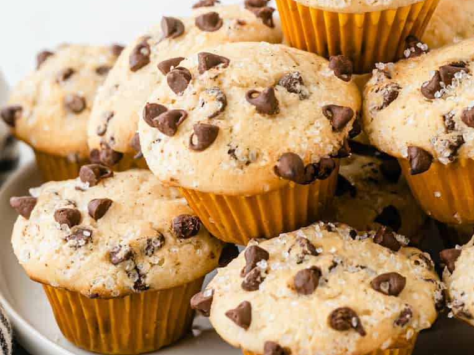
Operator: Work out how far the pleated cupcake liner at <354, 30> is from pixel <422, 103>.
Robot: 3 cm
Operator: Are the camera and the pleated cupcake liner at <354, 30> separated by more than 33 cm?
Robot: yes
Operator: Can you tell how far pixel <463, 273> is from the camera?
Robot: 42 cm
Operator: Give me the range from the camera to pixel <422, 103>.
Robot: 42 cm
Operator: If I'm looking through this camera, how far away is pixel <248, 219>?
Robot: 43 cm
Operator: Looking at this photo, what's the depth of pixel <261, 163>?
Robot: 42 cm
